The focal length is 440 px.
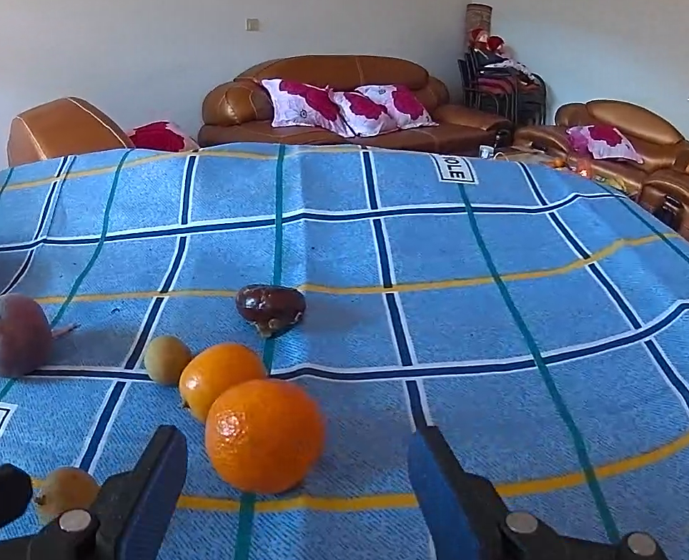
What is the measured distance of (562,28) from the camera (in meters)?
3.10

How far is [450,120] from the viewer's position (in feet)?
9.95

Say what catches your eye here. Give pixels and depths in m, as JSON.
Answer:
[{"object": "orange", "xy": [266, 434], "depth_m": 0.143}, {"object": "blue checked counter", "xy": [505, 329], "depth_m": 0.250}]

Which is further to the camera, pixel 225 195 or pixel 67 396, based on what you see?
pixel 225 195

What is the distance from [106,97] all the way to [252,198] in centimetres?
234.3

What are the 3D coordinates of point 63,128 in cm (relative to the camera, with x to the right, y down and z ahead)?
(-84.4, -49.4, 109.6)

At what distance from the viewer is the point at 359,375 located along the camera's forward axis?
0.724ft

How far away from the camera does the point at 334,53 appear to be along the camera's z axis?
2.93 meters

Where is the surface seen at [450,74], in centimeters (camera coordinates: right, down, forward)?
(103.1, -193.4, 374.0)

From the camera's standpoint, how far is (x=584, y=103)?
3.18 metres

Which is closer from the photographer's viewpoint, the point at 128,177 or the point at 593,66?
the point at 128,177

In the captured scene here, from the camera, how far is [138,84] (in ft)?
7.08

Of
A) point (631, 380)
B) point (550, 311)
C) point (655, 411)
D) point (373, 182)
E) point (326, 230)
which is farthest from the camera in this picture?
point (373, 182)

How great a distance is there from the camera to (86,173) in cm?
36.3

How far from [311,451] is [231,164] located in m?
0.28

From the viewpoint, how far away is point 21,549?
0.05 m

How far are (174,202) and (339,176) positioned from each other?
0.458ft

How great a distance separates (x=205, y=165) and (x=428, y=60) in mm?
3766
